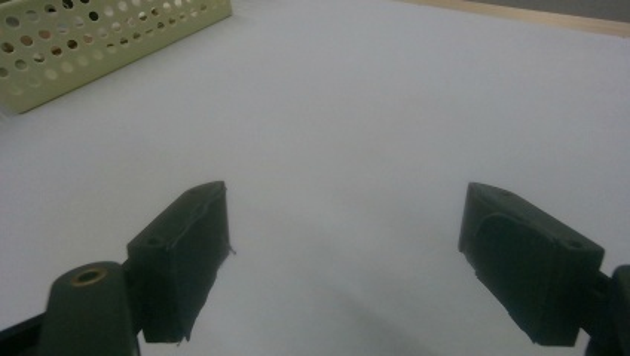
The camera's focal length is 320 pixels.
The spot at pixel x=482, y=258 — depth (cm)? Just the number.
8.8
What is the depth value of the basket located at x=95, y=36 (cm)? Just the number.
31.4
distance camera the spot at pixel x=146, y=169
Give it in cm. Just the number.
22.7
